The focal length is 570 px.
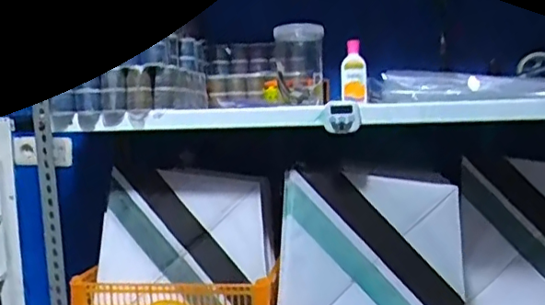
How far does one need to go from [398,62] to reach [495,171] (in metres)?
0.328

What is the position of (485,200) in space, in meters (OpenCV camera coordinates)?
(0.463, 0.105, 1.236)

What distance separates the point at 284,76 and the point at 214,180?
0.254 metres

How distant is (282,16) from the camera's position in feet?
4.288

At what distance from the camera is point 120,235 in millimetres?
1187

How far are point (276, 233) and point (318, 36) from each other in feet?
1.423

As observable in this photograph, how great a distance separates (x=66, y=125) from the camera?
42.83 inches

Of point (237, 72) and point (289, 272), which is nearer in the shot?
point (289, 272)

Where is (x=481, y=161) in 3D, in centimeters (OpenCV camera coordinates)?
(43.8, 1.8, 118.9)

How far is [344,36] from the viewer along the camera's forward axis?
1256 millimetres

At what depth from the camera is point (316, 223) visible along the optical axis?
3.624 feet

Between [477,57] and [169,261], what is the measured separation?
0.751 m

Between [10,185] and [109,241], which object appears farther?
[10,185]

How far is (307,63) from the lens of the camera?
1.119 meters

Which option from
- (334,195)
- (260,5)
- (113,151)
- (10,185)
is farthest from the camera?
(10,185)

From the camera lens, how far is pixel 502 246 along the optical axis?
1.220 m

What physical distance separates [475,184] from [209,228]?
0.580 meters

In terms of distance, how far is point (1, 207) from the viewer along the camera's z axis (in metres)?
1.549

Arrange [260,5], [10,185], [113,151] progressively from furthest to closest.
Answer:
[10,185], [260,5], [113,151]

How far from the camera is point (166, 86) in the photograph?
1.063m

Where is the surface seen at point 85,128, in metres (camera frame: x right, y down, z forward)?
(-0.358, -0.047, 1.086)

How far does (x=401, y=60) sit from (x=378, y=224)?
0.429 m

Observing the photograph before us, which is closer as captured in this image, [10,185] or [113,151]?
[113,151]
